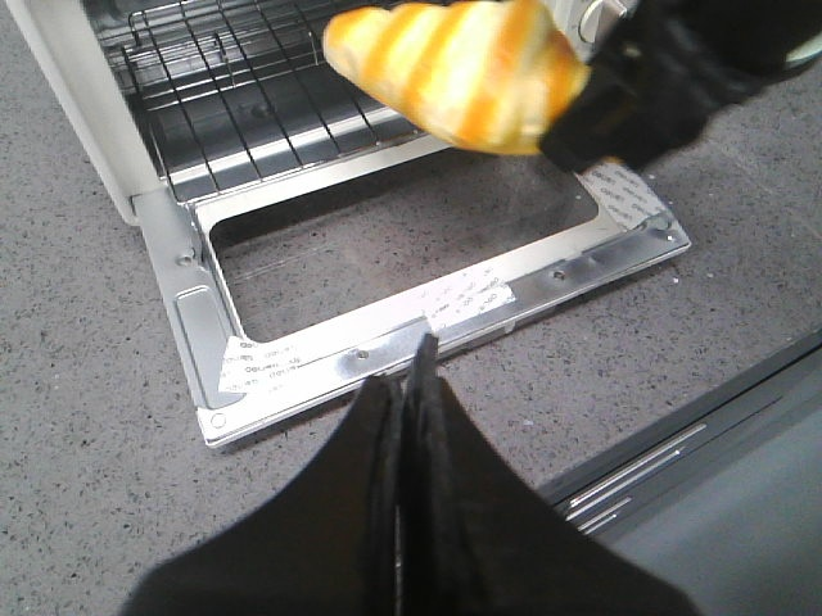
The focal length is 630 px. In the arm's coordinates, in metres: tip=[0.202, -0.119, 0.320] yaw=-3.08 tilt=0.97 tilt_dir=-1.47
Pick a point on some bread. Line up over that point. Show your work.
Bread: at (483, 71)
Where the gripper would land: (409, 462)
Offset right in the picture ≈ 0.028 m
Offset up in the picture ≈ 0.190 m
Picture right, in the arm's axes = (cos(yaw), sin(yaw)) = (cos(-3.08), sin(-3.08)) = (-0.998, -0.062)
Picture up, in the arm's axes = (-sin(yaw), cos(yaw)) = (0.062, -0.998)
Move = offset right × picture right + offset up × picture up = 0.028 × (-0.998, -0.062) + 0.190 × (0.062, -0.998) = (-0.016, -0.191) m
Goal = tip + move = (0.202, -0.119) + (-0.016, -0.191) = (0.186, -0.310) m
Distance to move = √((-0.016)² + (-0.191)²) = 0.192 m
Lined up before the move (within 0.02 m)? 0.192 ≥ 0.02, so no
